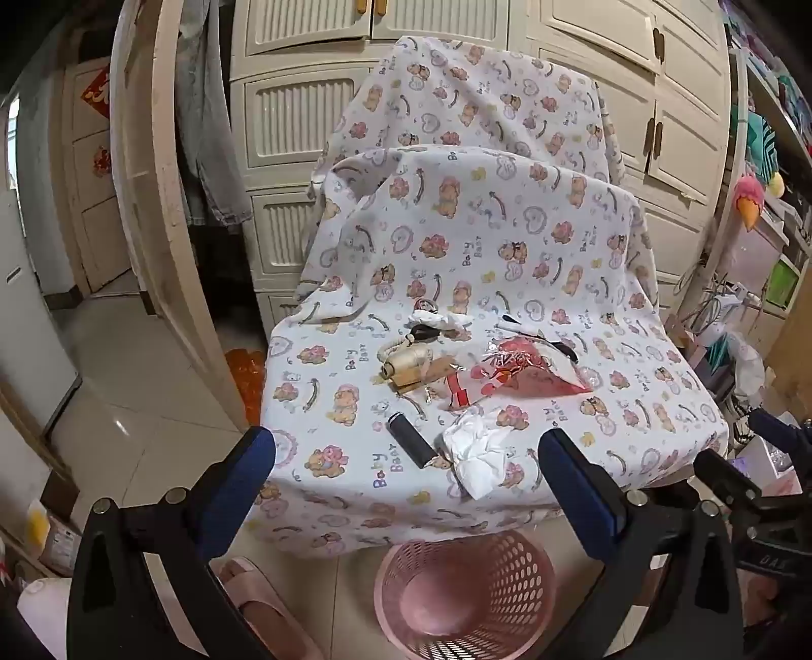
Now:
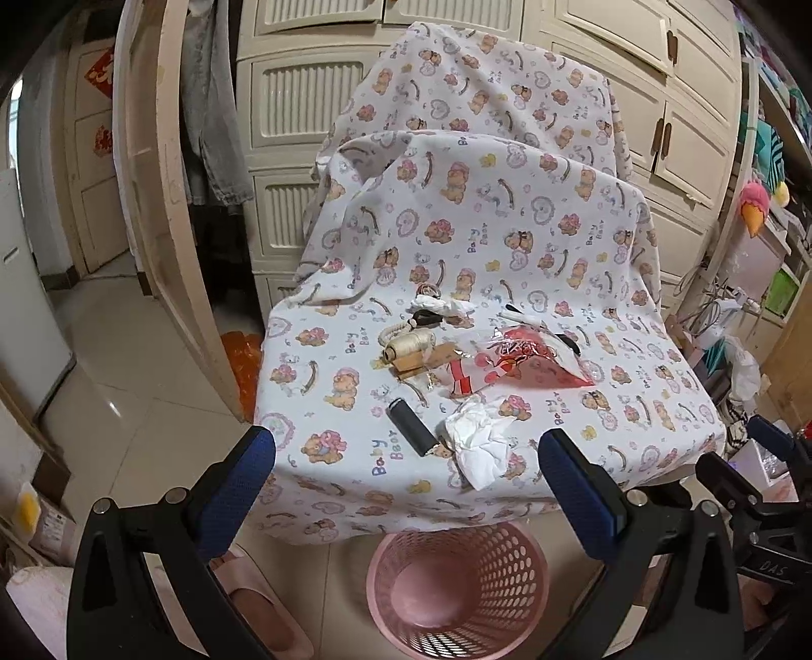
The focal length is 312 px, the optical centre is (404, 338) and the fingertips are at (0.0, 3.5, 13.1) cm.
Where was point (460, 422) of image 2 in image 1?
[457, 434]
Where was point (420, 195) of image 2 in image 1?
[413, 212]
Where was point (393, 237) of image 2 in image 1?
[388, 254]
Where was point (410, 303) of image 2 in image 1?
[408, 318]
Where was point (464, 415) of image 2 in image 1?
[461, 427]
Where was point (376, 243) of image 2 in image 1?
[372, 261]
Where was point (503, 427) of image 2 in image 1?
[500, 437]
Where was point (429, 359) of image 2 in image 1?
[426, 373]
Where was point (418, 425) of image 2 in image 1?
[417, 438]
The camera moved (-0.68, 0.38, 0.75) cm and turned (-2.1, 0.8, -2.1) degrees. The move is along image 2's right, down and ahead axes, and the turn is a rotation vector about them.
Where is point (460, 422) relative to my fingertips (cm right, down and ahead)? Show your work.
Match in image 1: (457, 434)
Lens distortion: too large to triangulate
Depth ≈ 22.8 cm
Right of the camera ≈ 4.3 cm
Down from the camera ≈ 6.4 cm
Offset = (right, down, depth) − fingertips = (4.3, 6.4, 22.8) − (0.0, 3.5, 13.1) = (4.3, 2.9, 9.7) cm
Between the fingers? no
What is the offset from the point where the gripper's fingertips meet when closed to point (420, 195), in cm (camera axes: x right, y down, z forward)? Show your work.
Match in image 1: (413, 212)
Lens distortion: small
Corrected for the turn = (413, 212) rotated by (2.1, -0.8, 2.1) degrees = (414, 199)
Parallax in x = 414 − 420 = -6 px, too small to triangulate
Depth ≈ 31.8 cm
Right of the camera ≈ 1.8 cm
Down from the camera ≈ -15.7 cm
Offset = (right, down, depth) − fingertips = (1.8, -15.7, 31.8) − (0.0, 3.5, 13.1) = (1.8, -19.2, 18.7) cm
Between the fingers? no
